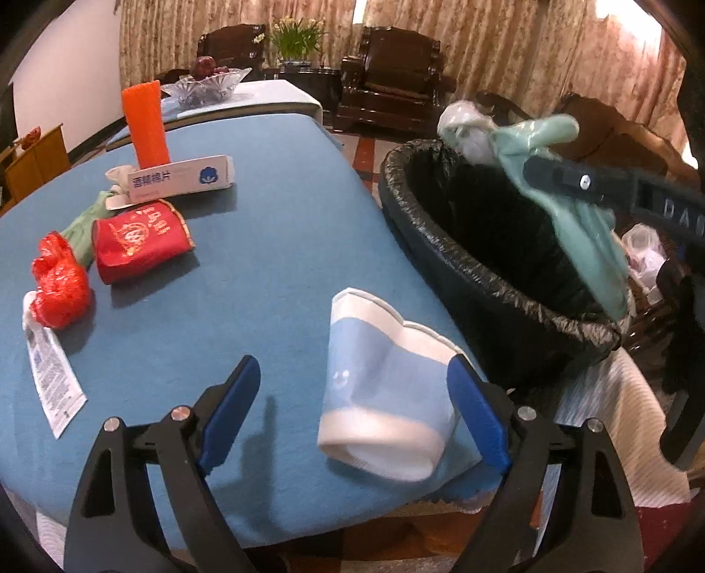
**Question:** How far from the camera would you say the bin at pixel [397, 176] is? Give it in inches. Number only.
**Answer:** 8.9

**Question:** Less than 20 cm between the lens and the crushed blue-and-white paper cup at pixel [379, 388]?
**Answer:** Yes

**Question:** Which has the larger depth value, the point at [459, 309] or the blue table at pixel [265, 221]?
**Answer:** blue table at pixel [265, 221]

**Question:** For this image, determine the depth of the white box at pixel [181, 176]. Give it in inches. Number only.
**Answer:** 7.2

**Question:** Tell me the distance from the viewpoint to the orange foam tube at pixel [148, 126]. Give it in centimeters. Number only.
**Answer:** 19.0

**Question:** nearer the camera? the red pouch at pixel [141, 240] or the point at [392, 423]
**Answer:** point at [392, 423]

